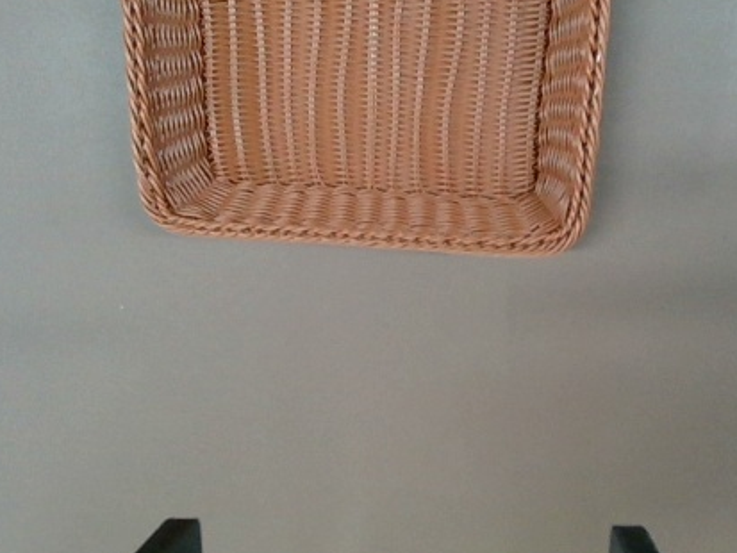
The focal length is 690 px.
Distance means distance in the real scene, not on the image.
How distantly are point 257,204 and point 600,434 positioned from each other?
0.37 meters

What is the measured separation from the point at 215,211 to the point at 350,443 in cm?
24.7

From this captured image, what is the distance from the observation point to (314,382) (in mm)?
640

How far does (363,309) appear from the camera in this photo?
616mm

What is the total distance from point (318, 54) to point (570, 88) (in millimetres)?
201

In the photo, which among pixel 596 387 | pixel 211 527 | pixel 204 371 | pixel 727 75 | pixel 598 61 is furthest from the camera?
pixel 211 527

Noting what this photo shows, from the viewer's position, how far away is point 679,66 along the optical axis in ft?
1.73

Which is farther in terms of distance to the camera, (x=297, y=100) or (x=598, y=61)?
(x=297, y=100)

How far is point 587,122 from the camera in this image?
0.49 metres

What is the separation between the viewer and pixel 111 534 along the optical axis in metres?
0.71

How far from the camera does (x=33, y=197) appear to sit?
631mm

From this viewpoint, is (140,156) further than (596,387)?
No

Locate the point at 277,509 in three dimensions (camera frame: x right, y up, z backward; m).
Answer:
(-0.088, -0.227, -0.679)

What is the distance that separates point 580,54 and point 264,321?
34.7cm

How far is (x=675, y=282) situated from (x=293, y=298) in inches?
13.13

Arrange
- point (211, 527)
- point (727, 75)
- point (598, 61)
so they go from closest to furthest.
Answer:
1. point (598, 61)
2. point (727, 75)
3. point (211, 527)

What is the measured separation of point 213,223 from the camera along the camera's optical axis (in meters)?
0.56

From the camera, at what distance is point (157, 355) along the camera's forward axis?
0.65 m

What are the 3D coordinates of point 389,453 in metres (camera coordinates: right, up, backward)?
(0.021, -0.167, -0.648)

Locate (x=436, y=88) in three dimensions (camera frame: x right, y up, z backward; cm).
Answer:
(5.5, 15.1, -55.7)

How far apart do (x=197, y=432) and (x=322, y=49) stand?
367 mm

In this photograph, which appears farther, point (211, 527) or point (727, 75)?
point (211, 527)

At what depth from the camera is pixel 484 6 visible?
0.54 meters
